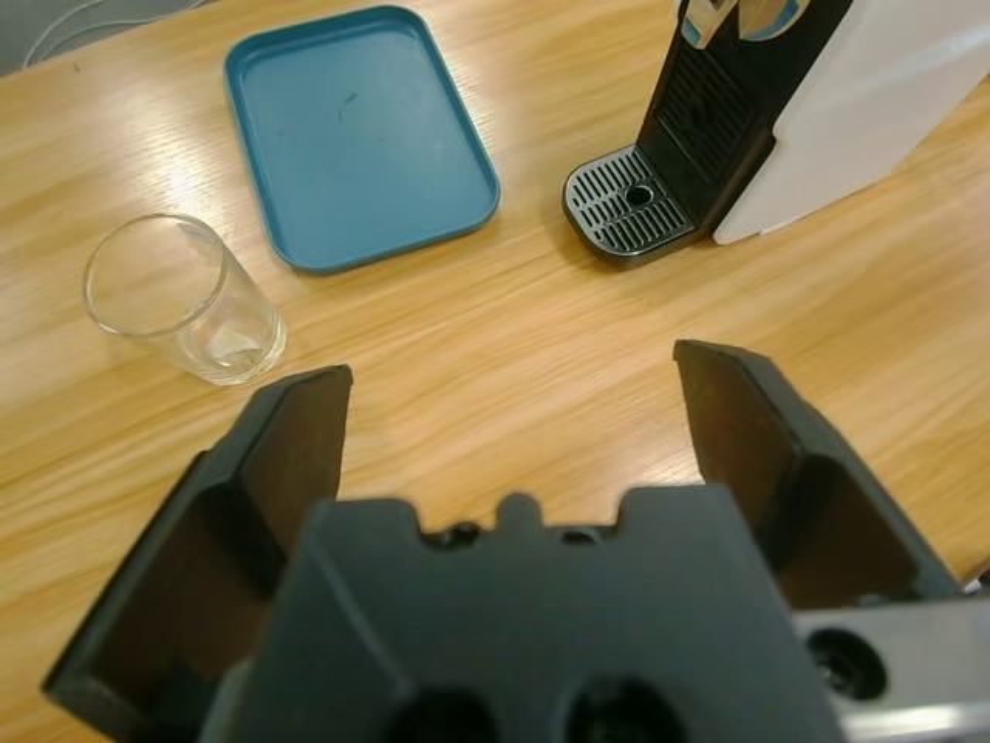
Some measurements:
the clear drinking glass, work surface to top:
8 centimetres
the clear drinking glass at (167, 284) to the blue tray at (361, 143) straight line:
18 centimetres
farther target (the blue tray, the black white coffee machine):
The blue tray
